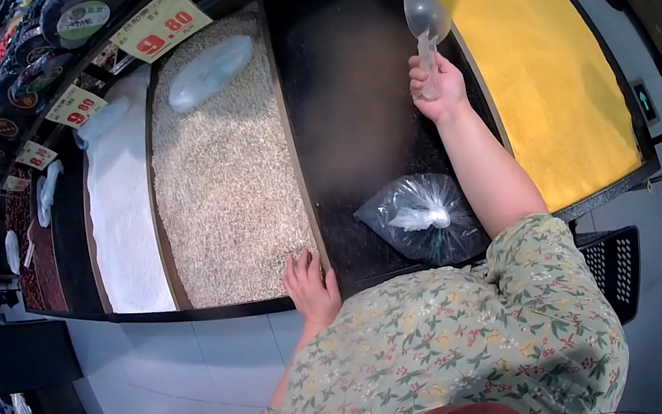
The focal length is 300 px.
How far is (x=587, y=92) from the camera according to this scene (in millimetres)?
365

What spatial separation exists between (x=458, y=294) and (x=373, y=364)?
11.4 centimetres

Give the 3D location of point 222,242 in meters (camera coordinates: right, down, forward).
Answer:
(-0.231, 0.080, 0.604)

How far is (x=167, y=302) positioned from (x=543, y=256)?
2.649 ft

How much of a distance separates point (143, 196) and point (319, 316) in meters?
0.551

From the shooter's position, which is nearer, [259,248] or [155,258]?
[259,248]

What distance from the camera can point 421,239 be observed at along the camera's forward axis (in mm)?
467

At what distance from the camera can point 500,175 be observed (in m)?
0.350

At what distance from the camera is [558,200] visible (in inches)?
18.11

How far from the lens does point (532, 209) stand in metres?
0.339

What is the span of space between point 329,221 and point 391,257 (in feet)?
0.429

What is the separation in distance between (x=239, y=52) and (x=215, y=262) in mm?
470

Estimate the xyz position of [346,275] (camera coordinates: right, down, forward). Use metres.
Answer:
(0.028, 0.130, 0.557)

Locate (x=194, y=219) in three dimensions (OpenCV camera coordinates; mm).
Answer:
(-311, 34, 630)

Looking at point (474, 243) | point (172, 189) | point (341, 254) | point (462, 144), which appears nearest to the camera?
point (462, 144)

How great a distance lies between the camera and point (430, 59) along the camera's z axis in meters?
0.404

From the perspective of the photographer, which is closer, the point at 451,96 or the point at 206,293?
the point at 451,96

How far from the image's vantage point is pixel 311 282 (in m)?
0.520

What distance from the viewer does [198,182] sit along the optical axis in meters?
0.627

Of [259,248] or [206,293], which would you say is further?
[206,293]

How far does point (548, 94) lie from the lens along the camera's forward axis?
402 mm

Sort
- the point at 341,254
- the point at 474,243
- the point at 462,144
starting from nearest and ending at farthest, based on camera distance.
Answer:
the point at 462,144
the point at 474,243
the point at 341,254

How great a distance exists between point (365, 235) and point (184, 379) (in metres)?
2.403
